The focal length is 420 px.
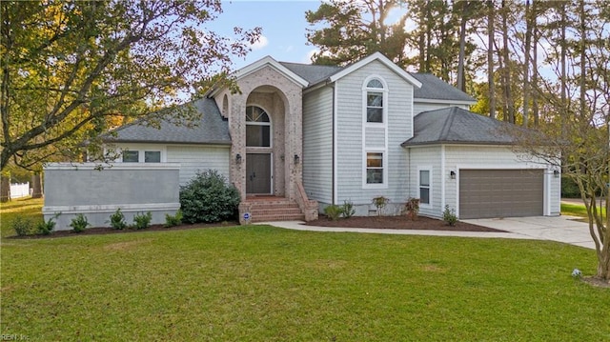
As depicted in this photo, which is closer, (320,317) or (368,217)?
(320,317)

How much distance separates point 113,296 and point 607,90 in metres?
8.87

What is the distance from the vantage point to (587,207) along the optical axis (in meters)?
7.43

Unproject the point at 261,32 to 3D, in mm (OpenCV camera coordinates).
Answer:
(-811, -2585, 7840)

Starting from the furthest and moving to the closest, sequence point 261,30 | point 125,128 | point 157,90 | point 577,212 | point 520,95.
point 577,212, point 125,128, point 520,95, point 261,30, point 157,90

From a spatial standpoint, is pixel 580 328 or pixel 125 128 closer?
pixel 580 328

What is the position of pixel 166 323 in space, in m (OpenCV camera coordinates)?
(-1.80, 1.98, 5.44)

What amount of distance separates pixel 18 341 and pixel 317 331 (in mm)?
3513

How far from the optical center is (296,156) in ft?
56.2

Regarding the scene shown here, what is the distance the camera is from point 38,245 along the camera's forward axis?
10711 mm

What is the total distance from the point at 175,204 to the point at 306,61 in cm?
2108

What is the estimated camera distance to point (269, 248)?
10.1m

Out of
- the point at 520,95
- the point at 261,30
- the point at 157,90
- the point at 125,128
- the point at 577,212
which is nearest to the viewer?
the point at 157,90

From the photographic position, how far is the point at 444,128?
52.5 ft

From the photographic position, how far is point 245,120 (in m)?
17.3

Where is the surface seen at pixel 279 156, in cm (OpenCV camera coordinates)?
(-113, -64, 1869)

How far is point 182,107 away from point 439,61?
102 feet

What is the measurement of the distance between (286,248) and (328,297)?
3.80 m

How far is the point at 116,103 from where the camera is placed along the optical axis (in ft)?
18.8

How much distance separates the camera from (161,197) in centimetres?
1469

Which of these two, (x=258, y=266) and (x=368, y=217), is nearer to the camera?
(x=258, y=266)

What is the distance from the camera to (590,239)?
11570mm

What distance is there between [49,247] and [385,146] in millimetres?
12051
